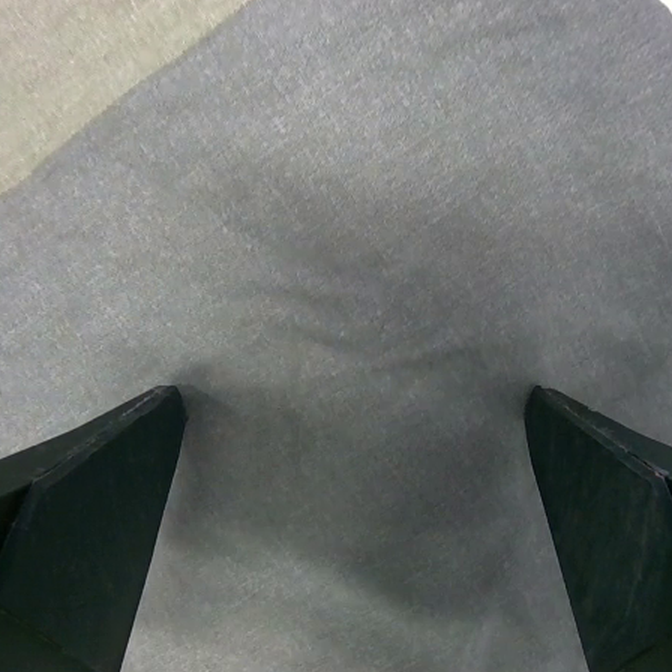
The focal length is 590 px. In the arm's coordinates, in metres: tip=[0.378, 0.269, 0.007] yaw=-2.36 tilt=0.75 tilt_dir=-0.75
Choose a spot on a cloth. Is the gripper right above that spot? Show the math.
Cloth: pixel (434, 188)
Where the gripper would land: (350, 400)
Gap right in the image ≈ 0.021 m
Gap up in the image ≈ 0.052 m
Image right, in the arm's axes = (cos(yaw), sin(yaw)) = (cos(-2.36), sin(-2.36)) = (-0.710, -0.704)
Image up, in the arm's axes = (-sin(yaw), cos(yaw)) = (0.704, -0.710)
Move = gap right × image right + gap up × image up = 0.021 × (-0.710, -0.704) + 0.052 × (0.704, -0.710) = (0.022, -0.052) m
New position = tip + move = (0.378, 0.269) + (0.022, -0.052) = (0.400, 0.217) m
Length of the move = √(0.022² + (-0.052)²) = 0.056 m
Lined up (within 0.02 m)? 0.056 ≥ 0.02, so no
